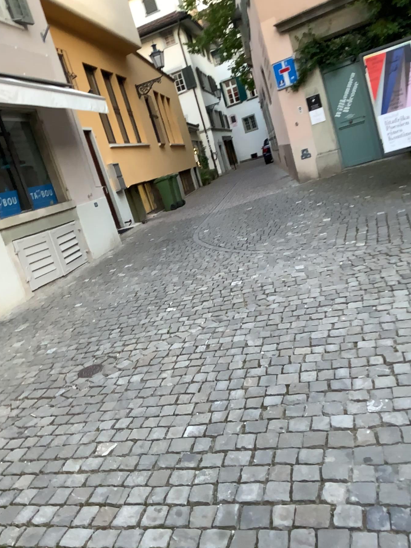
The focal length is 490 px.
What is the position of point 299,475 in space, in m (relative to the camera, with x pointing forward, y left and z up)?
(1.95, -0.37, -0.80)

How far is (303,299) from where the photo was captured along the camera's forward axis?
12.5 ft

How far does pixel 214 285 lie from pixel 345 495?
307cm

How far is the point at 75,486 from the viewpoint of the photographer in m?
2.26

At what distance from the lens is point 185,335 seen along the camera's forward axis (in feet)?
12.2

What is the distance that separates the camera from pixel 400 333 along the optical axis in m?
2.88

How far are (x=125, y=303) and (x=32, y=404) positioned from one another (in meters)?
1.78

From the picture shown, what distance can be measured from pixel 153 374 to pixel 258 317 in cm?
95

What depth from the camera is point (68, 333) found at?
4494 millimetres

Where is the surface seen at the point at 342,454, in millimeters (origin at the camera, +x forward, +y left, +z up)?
(2015, -564, -741)

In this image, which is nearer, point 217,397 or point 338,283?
point 217,397

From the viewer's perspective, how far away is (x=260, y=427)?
2341mm

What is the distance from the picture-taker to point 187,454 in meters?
2.29

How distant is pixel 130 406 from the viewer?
9.41 feet

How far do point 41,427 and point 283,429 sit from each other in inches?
59.1

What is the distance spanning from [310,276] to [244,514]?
2.75 metres

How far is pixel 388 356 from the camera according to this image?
267cm

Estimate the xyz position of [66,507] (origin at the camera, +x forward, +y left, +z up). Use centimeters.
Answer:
(213, 60, -101)

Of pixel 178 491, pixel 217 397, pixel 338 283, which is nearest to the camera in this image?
pixel 178 491

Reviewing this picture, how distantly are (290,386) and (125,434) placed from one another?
2.99 feet

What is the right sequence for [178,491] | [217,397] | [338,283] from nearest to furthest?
[178,491] → [217,397] → [338,283]

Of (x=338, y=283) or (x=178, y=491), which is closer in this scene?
(x=178, y=491)
